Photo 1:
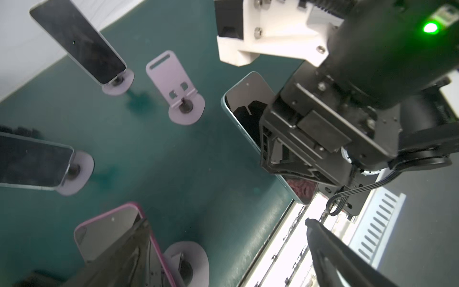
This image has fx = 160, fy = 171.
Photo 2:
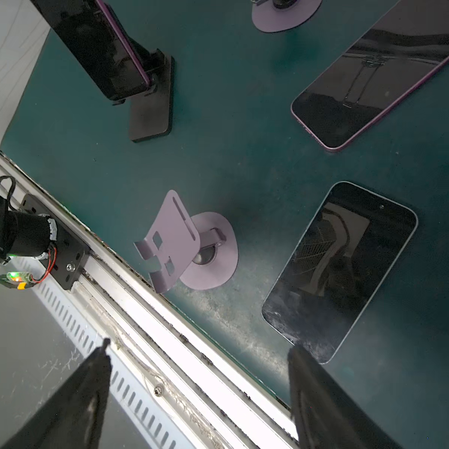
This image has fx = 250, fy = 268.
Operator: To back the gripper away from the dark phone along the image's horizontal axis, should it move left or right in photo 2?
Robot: Right
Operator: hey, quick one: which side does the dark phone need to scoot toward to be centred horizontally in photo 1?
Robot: Right
